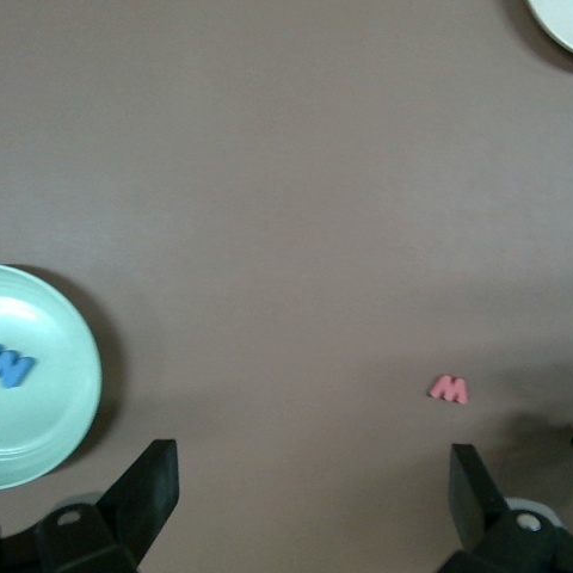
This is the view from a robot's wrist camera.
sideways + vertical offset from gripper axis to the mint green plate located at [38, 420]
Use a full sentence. The gripper should go 26.9 cm to the left and 7.8 cm down.
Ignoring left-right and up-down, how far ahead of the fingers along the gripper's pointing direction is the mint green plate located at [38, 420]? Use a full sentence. To be level with the mint green plate, the gripper must still advance 24.8 cm.
